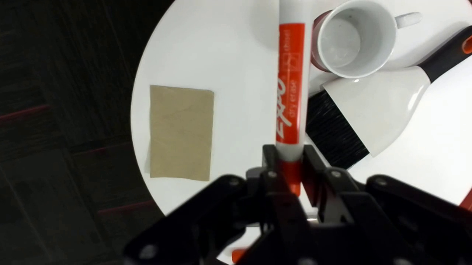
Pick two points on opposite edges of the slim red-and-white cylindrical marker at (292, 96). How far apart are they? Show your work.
True size ~ 1.6 cm
Edges: (277, 96), (307, 97)
Size in pixels = sqrt((307 - 277)**2 + (97 - 96)**2) = 30 px
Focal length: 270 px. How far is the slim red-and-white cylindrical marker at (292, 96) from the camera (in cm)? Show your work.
Distance from the camera = focal length * true size / size in pixels = 270 * 1.6 / 30 = 14.4 cm
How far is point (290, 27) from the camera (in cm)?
13.4
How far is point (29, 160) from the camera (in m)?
1.28
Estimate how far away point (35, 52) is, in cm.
112.9
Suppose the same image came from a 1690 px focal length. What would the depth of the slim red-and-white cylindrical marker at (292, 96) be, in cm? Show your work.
Distance from the camera = focal length * true size / size in pixels = 1690 * 1.6 / 30 = 90.1 cm
